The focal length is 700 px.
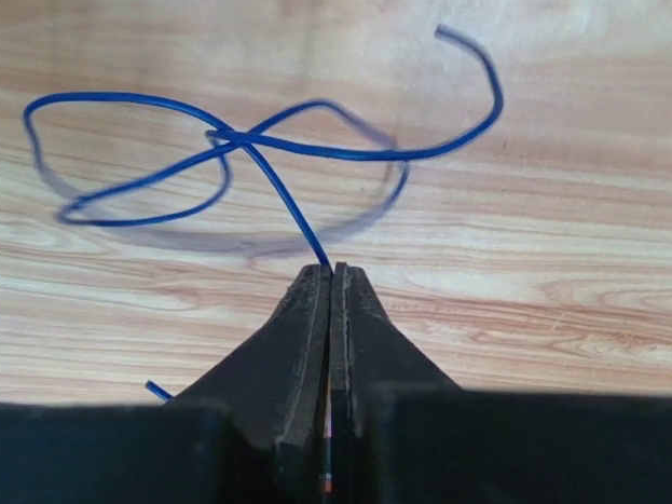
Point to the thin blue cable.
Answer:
[235,141]

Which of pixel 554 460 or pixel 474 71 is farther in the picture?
pixel 474 71

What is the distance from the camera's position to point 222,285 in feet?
0.788

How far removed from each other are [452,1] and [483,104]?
0.106ft

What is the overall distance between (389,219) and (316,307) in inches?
4.55

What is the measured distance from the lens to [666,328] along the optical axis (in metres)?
0.250

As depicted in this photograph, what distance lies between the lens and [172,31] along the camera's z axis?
0.649 ft

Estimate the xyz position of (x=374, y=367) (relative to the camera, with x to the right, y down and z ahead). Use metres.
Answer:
(0.005, 0.015, 0.090)

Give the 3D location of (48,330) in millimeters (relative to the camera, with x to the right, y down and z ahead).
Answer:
(-103, 28, 250)

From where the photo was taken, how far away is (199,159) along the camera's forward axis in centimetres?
21.7

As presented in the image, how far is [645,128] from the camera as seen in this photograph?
0.698 feet

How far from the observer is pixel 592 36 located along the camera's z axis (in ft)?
0.652

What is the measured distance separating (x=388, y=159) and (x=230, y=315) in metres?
0.080

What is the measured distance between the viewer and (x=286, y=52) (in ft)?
0.659

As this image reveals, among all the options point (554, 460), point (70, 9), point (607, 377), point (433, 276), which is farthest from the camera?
point (607, 377)

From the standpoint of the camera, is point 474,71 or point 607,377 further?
point 607,377

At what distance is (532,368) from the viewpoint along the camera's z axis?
10.18 inches

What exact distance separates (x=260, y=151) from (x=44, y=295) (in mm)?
94
